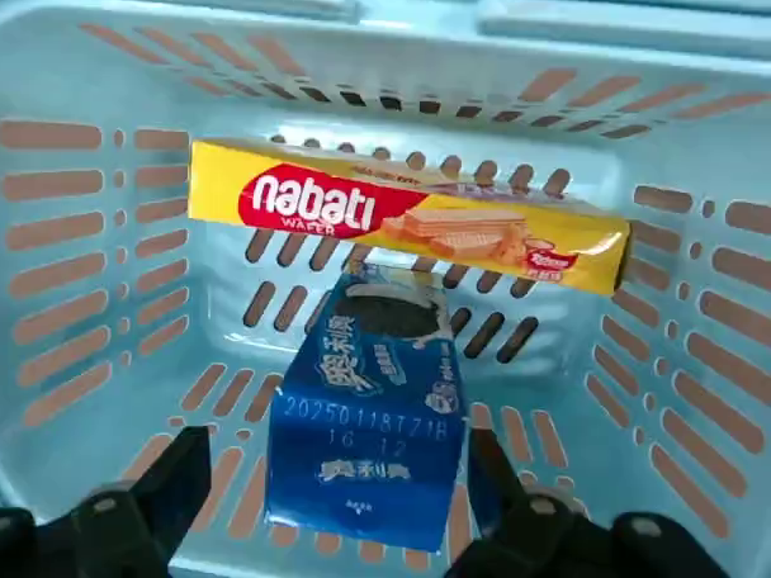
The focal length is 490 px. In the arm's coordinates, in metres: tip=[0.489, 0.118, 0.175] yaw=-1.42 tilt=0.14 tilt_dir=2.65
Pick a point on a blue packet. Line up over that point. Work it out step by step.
Blue packet: pixel (370, 415)
Spot straight below the gripper: (341, 440)
Error right in the picture ≈ 0.009 m
Error up in the picture ≈ 0.009 m
Picture right, in the arm's axes = (cos(yaw), sin(yaw)) = (cos(-1.42), sin(-1.42)) = (0.150, -0.989)
Picture up, in the arm's axes = (-sin(yaw), cos(yaw)) = (0.989, 0.150)
Move = error right × picture right + error up × picture up = 0.009 × (0.150, -0.989) + 0.009 × (0.989, 0.150) = (0.010, -0.008) m
Goal = tip + move = (0.489, 0.118) + (0.010, -0.008) = (0.499, 0.110) m
Length of the move = √(0.010² + (-0.008)²) = 0.013 m
Lined up already (within 0.02 m)? 0.013 < 0.02, so yes
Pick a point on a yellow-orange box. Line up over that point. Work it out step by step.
Yellow-orange box: pixel (405, 216)
Spot straight below the gripper: (341, 440)
Error right in the picture ≈ 0.017 m
Error up in the picture ≈ 0.062 m
Picture right, in the arm's axes = (cos(yaw), sin(yaw)) = (cos(-1.42), sin(-1.42)) = (0.150, -0.989)
Picture up, in the arm's axes = (-sin(yaw), cos(yaw)) = (0.989, 0.150)
Move = error right × picture right + error up × picture up = 0.017 × (0.150, -0.989) + 0.062 × (0.989, 0.150) = (0.064, -0.008) m
Goal = tip + move = (0.489, 0.118) + (0.064, -0.008) = (0.553, 0.110) m
Length of the move = √(0.064² + (-0.008)²) = 0.064 m
Lined up already (within 0.02 m)? 0.064 ≥ 0.02, so no
